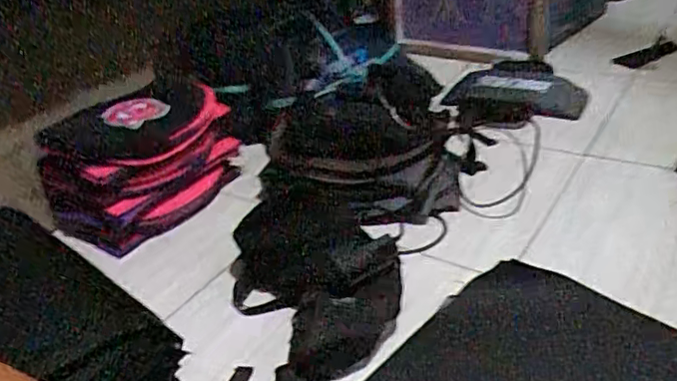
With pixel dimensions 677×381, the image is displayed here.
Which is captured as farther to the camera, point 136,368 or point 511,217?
point 511,217

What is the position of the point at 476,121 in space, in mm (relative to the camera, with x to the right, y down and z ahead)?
(336, -169, 1398)

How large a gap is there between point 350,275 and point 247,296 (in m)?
0.17

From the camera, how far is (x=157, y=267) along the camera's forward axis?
976mm

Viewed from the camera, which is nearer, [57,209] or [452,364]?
[452,364]

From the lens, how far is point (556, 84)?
4.381ft

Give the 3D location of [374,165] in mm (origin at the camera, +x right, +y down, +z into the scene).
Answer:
(63, -44, 995)

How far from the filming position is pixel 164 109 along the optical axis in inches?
42.74

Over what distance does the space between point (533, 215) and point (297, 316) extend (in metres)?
0.46

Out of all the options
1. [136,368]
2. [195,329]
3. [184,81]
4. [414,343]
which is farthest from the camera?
[184,81]

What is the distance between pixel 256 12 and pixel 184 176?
15.53 inches

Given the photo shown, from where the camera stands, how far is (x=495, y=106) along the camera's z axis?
1382 mm

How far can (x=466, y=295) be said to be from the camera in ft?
2.69

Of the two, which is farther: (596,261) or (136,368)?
(596,261)

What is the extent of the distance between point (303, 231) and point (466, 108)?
25.74 inches

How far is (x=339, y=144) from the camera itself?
1.24 metres

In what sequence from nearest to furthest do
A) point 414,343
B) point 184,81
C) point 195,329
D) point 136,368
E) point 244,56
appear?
point 136,368 → point 414,343 → point 195,329 → point 184,81 → point 244,56

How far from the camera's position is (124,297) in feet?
2.27

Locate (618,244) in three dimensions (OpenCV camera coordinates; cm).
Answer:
(47.1, 9.2, 96.8)

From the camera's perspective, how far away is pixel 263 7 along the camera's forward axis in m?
1.26

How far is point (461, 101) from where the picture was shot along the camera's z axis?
1384 millimetres

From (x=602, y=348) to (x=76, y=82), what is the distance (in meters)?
0.94

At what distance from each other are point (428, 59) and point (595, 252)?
1.06 m
